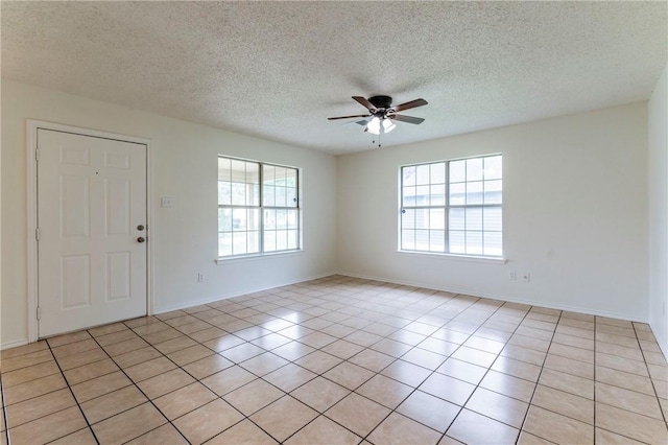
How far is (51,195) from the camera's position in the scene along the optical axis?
315cm

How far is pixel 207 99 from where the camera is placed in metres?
3.40

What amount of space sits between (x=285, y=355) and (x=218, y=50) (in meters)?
2.57

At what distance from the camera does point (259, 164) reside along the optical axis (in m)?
5.17

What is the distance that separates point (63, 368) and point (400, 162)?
504 centimetres

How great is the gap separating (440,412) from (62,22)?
11.6ft

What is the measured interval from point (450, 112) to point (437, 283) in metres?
2.69

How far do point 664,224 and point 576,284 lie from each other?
52.7 inches

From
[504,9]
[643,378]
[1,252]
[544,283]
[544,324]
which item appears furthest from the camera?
[544,283]

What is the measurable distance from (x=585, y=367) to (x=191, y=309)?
419 centimetres

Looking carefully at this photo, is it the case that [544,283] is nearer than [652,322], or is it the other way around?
[652,322]

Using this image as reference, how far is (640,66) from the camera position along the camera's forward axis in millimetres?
2674

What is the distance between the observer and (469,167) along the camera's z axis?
4.87 meters

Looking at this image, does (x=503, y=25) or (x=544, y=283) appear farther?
(x=544, y=283)

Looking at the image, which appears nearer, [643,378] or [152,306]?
[643,378]

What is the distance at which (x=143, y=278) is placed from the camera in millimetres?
3791

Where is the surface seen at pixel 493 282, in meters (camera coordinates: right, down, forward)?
(2.32, 0.88, 4.54)

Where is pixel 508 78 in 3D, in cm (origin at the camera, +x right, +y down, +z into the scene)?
(164, -134, 291)

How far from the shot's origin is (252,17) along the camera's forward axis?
2018 mm

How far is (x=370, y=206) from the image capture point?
598 centimetres

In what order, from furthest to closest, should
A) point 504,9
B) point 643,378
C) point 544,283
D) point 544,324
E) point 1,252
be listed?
point 544,283 > point 544,324 > point 1,252 > point 643,378 > point 504,9

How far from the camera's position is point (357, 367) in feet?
8.34

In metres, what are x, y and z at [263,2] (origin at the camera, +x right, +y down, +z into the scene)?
(-0.43, -1.33, 1.88)
